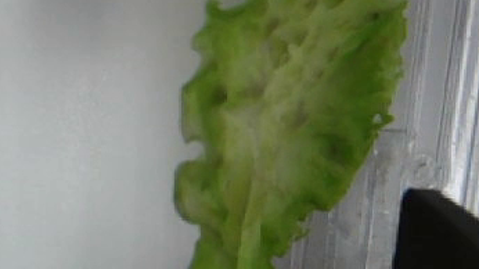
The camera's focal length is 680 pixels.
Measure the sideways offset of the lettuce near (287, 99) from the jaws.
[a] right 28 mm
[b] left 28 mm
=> a
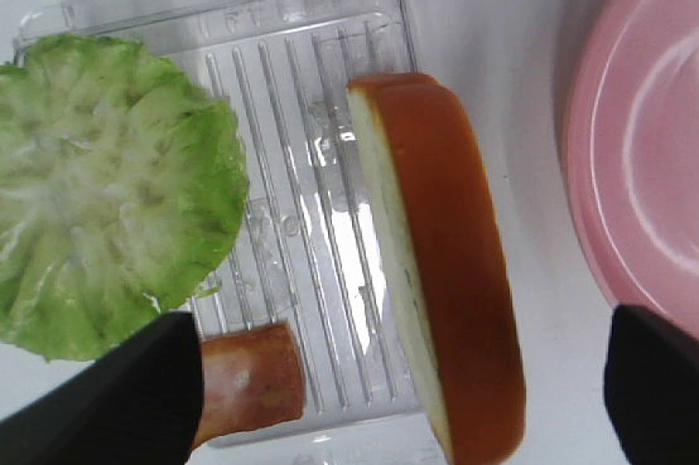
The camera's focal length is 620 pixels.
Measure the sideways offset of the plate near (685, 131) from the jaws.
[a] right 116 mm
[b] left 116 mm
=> a
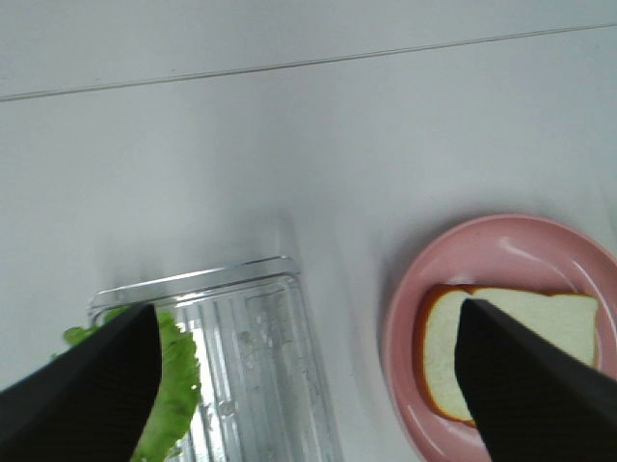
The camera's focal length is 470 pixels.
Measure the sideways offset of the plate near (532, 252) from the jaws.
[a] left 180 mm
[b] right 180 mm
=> b
